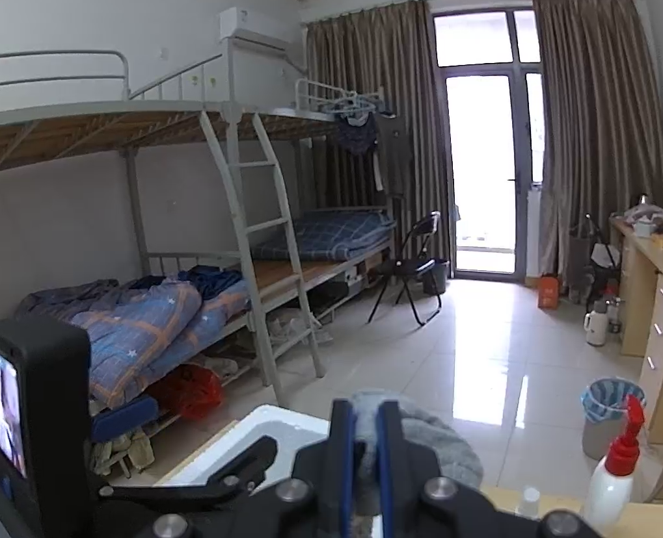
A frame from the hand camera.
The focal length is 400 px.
How far back from the lens is point (317, 167)? Report lengths in m. Just the number. 4.03
For point (626, 306) and point (412, 488), which is farther from the camera? point (626, 306)
Depth estimate for point (22, 294), please. Report lengths in m. Just the number. 1.73
What's the distance to point (516, 27) from the camera position? Report lengths in m. Just the number. 2.84
I want to know how far point (628, 70) is from the camera. Report lengths in m. Just the number. 2.30
Say the depth of point (431, 118). Report lengths in m. Just the number. 3.33
Point (317, 167) is how far from point (626, 306)? Report lengths in m. Just the number. 3.12
